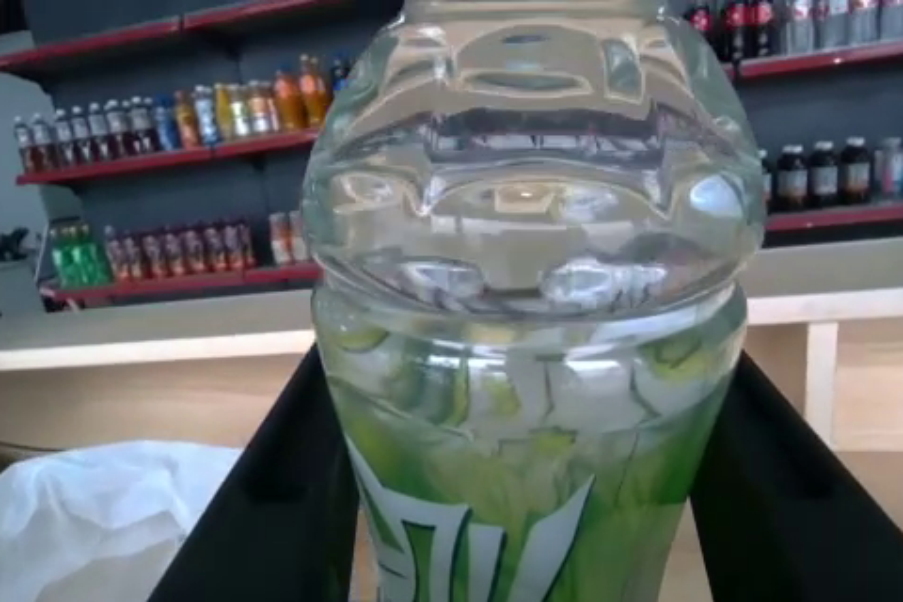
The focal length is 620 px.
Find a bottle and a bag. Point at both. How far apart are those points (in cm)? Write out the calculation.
Bottle: at (855, 158), depth ≈ 164.4 cm
Bag: at (38, 567), depth ≈ 43.0 cm
Offset in the image plane ≈ 148.5 cm
Depth offset = 164.4 - 43.0 = 121.4 cm
Distance = √(offset in the image plane² + depth offset²) = √(148.5² + 121.4²) = 191.8 cm
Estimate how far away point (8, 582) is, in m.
0.411
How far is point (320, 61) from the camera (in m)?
1.840
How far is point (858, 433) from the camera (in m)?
0.514
